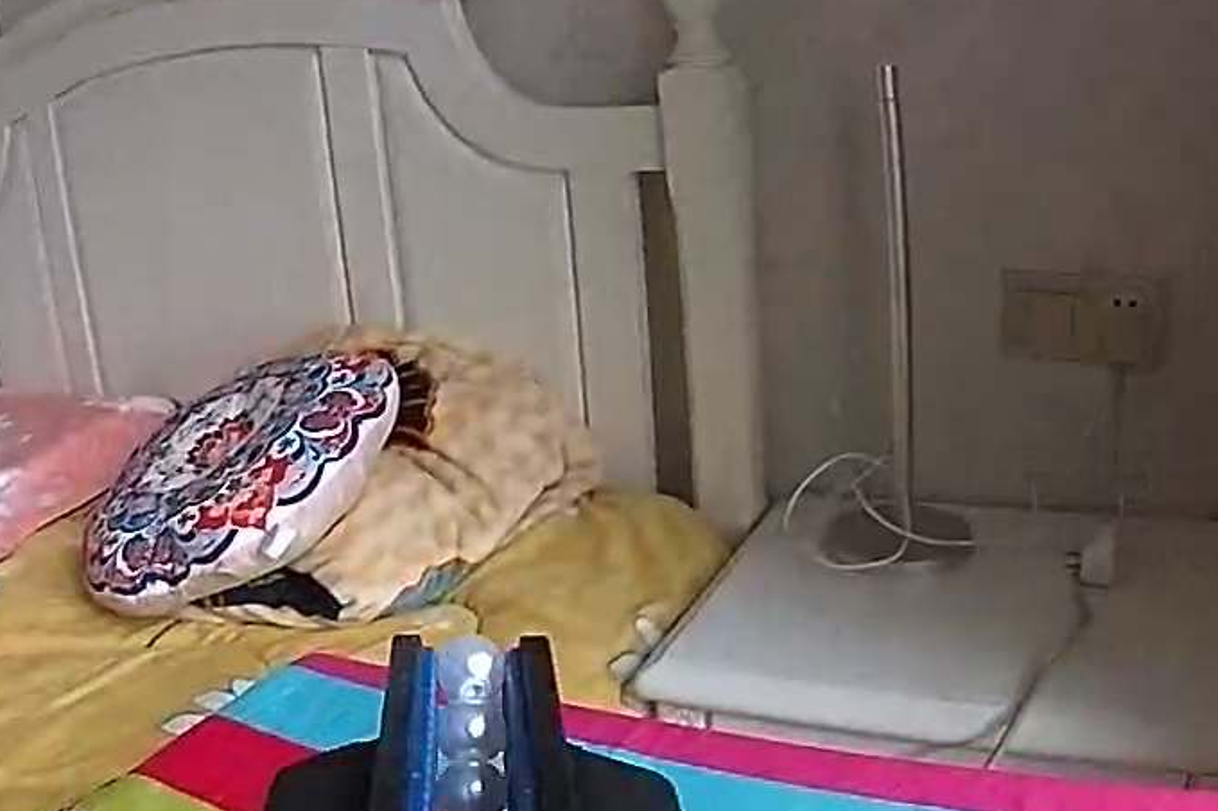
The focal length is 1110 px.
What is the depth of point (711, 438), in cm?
117.1
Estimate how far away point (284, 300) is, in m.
1.46
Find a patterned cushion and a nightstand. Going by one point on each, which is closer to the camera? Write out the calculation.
Patterned cushion: pixel (253, 467), depth ~ 102.3 cm
Nightstand: pixel (892, 661), depth ~ 82.6 cm
Depths: 82.6 < 102.3
Closer: nightstand
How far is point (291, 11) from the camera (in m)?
1.31
